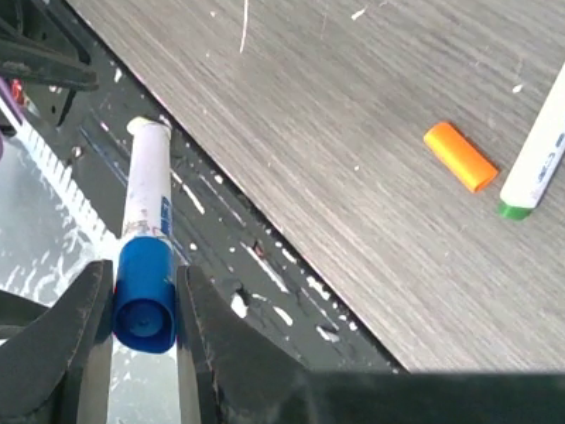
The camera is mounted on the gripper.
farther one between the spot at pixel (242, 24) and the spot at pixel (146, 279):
The spot at pixel (242, 24).
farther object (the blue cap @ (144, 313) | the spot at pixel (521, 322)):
The spot at pixel (521, 322).
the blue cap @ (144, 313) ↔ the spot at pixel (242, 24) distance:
23.9cm.
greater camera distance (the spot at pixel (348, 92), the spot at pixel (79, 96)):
The spot at pixel (79, 96).
